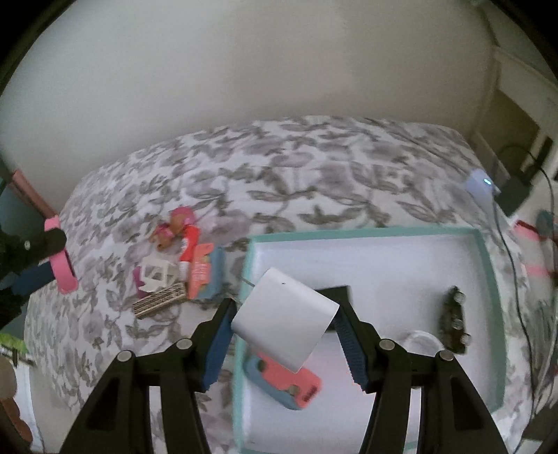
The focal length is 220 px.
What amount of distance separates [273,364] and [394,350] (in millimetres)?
135

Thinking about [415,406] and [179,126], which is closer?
[415,406]

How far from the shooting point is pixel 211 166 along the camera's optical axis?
0.358 m

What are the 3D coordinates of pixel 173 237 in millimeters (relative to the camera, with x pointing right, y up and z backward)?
(-157, 12, -280)

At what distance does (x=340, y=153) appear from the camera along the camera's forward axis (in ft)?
1.053

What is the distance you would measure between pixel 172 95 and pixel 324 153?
40.9 centimetres

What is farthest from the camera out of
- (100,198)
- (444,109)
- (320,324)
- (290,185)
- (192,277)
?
(100,198)

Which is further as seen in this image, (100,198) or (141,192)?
(100,198)

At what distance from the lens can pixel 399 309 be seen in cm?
19.5

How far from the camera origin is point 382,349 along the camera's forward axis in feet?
0.231

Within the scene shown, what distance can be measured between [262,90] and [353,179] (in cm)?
30.1

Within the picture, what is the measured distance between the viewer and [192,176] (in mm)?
353

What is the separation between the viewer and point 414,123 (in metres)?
0.352

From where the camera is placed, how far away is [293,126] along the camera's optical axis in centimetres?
38.1

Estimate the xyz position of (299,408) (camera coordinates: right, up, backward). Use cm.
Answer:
(1.5, -14.3, -15.0)

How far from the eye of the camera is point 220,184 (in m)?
0.315

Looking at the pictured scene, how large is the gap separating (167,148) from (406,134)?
1.767 feet
